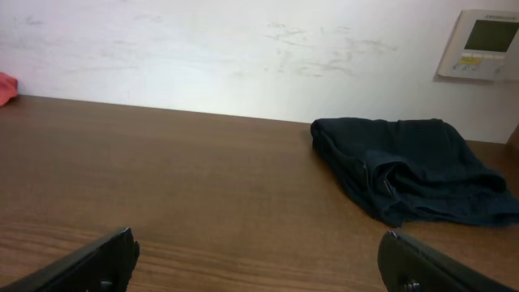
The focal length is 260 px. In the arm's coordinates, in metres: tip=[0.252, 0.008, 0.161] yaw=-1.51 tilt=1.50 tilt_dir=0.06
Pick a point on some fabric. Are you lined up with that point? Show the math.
Fabric: pixel (411, 174)
Spot straight below the gripper: below the image
Error right in the image: about 0.225 m
Error up in the image: about 0.241 m
Image right, in the arm's axes = (cos(yaw), sin(yaw)) = (cos(-1.51), sin(-1.51)) = (0.061, -0.998)
Image up, in the arm's axes = (-sin(yaw), cos(yaw)) = (0.998, 0.061)
Move = error right * image right + error up * image up = 0.225 * (0.061, -0.998) + 0.241 * (0.998, 0.061) = (0.254, -0.210) m
Goal = tip + move = (0.252, 0.008) + (0.254, -0.210) = (0.506, -0.202) m
Distance to move = sqrt(0.254^2 + (-0.210)^2) = 0.330 m
Lined up (within 0.02 m)? 0.330 >= 0.02, so no
